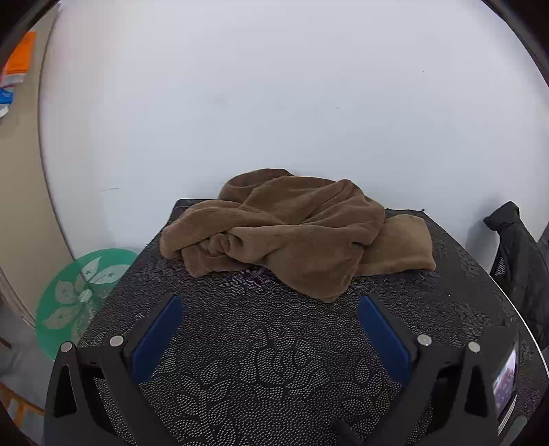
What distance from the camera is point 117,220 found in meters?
0.470

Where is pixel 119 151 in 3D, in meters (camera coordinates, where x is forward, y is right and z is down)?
(0.389, -0.369, -0.199)

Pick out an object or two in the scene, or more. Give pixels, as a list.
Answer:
- dark patterned tablecloth (275, 377)
- white flower emblem (82, 295)

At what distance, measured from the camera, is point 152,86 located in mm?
330

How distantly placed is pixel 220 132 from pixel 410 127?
496mm

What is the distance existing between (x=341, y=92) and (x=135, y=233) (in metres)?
0.638

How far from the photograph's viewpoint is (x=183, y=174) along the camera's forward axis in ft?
1.461

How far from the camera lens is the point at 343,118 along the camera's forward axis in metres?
0.420

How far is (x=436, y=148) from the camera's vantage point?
1.518ft

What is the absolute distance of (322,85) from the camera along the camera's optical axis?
37.9 cm

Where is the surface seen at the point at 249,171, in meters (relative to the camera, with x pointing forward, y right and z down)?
(0.463, -0.048, -0.141)

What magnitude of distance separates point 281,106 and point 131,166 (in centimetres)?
37.9

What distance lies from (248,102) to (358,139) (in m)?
0.272

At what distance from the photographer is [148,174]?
1.413 ft

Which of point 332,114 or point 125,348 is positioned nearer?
point 125,348

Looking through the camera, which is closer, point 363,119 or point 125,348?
point 125,348

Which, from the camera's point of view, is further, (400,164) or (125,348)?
(400,164)

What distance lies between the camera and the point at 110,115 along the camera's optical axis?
0.336 metres
